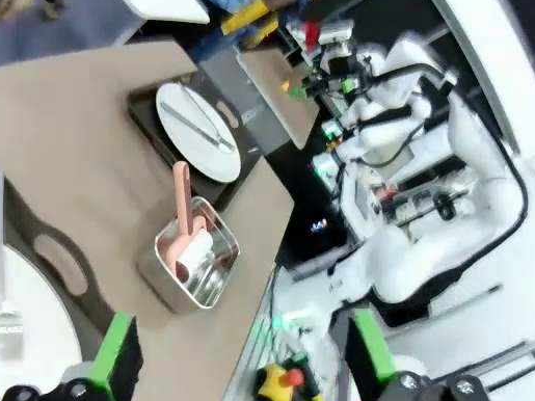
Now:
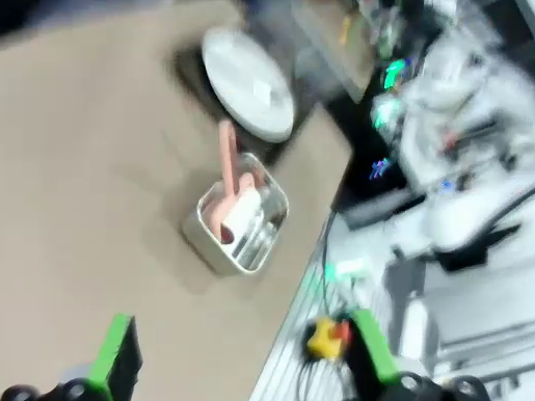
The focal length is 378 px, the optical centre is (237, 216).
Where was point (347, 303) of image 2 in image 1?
[295, 353]
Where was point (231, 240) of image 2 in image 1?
[186, 278]
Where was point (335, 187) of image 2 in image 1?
[280, 236]
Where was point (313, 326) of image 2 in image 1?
[263, 375]
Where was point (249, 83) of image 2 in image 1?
[199, 132]
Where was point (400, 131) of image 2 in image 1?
[338, 189]
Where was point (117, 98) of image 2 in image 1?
[75, 133]
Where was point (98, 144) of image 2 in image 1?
[55, 175]
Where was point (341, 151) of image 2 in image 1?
[285, 202]
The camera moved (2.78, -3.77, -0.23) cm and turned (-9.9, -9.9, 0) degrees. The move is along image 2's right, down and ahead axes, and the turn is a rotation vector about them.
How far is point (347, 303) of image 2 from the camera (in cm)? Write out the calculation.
Match in image 1: (295, 353)
Lens distortion: too large to triangulate
Depth by eye ≈ 97.0 cm
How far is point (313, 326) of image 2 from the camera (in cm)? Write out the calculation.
Match in image 1: (263, 375)
Lens distortion: too large to triangulate
Depth by eye ≈ 87.7 cm
